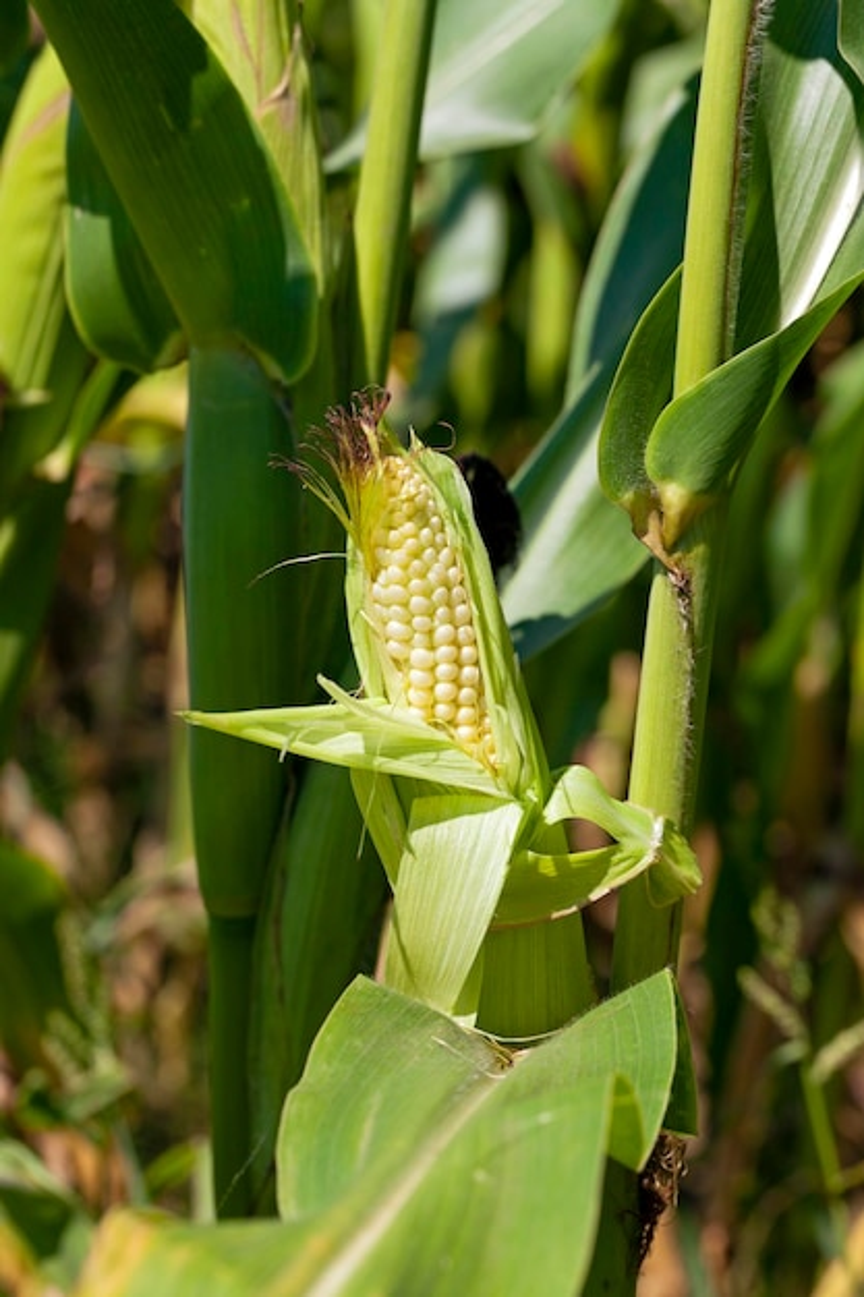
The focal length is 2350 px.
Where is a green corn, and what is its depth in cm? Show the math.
Position in the image: (456, 751)
Edges: (344, 415), (543, 1030)
Apparent size = sqrt((543 - 344)**2 + (1030 - 415)**2) = 646 px
Physical size ~ 22.4 cm
Depth = focal length * physical size / apparent size = 2350 * 22.4 / 646 = 81.5 cm
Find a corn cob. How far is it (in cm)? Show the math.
Position in the image: (409, 579)
Edges: (351, 409), (492, 769)
Apparent size = sqrt((492 - 351)**2 + (769 - 409)**2) = 387 px
Physical size ~ 13.4 cm
Depth = focal length * physical size / apparent size = 2350 * 13.4 / 387 = 81.4 cm
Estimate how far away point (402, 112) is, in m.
0.959
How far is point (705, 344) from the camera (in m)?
0.809
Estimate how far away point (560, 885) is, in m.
0.812
